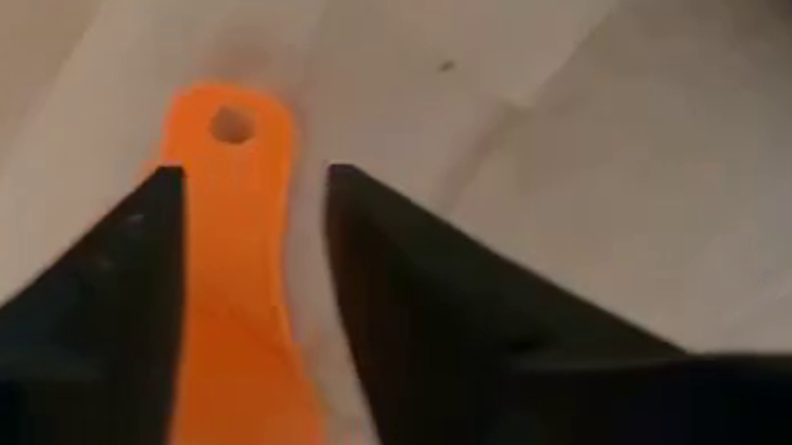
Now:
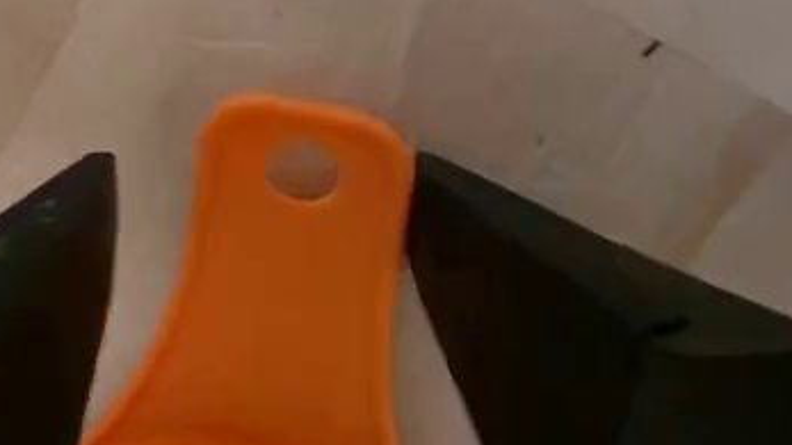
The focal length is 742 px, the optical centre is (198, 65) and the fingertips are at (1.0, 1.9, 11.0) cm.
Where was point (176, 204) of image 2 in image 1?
[152, 143]
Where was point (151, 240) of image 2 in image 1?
[130, 164]
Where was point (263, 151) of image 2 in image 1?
[208, 115]
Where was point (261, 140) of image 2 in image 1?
[208, 108]
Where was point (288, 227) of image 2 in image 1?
[222, 162]
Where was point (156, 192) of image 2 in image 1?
[139, 131]
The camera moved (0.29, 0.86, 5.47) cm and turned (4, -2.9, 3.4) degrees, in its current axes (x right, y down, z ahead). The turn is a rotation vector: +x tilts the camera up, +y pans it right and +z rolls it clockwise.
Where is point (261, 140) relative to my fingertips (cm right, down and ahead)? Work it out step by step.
Match in image 1: (208, 108)
Lens distortion: small, but the point shifts too little to triangulate reliably
Depth ~ 9.5 cm
Right of the camera = (x - centre x) * depth / focal length = (261 - 198) * 9.5 / 742 = 0.8 cm
Down from the camera = (y - centre y) * depth / focal length = (140 - 65) * 9.5 / 742 = 1.0 cm
From the fingertips = (right, down, depth) - fingertips = (0.8, 1.0, 9.5) - (1.0, 1.9, 11.0) = (-0.2, -0.9, -1.5) cm
If I closed now, would that point be between the fingertips? maybe
